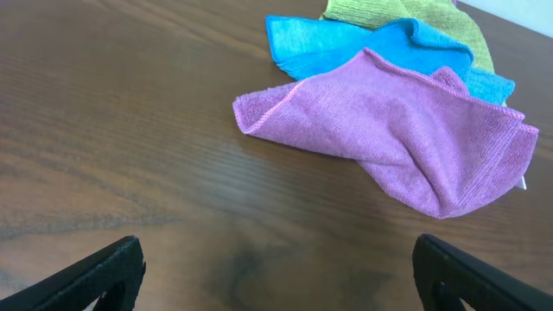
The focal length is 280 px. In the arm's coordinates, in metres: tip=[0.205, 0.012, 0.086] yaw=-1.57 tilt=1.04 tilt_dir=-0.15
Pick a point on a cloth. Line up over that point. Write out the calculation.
Cloth: pixel (406, 147)
Going straight down, the gripper lands at: (235, 294)
Gap right in the picture ~ 0.131 m
Gap up in the picture ~ 0.113 m
Picture right, in the arm's axes = (cos(yaw), sin(yaw)) = (cos(-1.57), sin(-1.57)) = (0.001, -1.000)
Picture up, in the arm's axes = (-sin(yaw), cos(yaw)) = (1.000, 0.001)
Move = gap right * picture right + gap up * picture up = 0.131 * (0.001, -1.000) + 0.113 * (1.000, 0.001) = (0.113, -0.131) m
Target = tip + move = (0.205, 0.012) + (0.113, -0.131) = (0.318, -0.119) m
Length of the move = sqrt(0.113**2 + (-0.131)**2) = 0.173 m
Lined up before the move (within 0.02 m)? 0.173 >= 0.02, so no
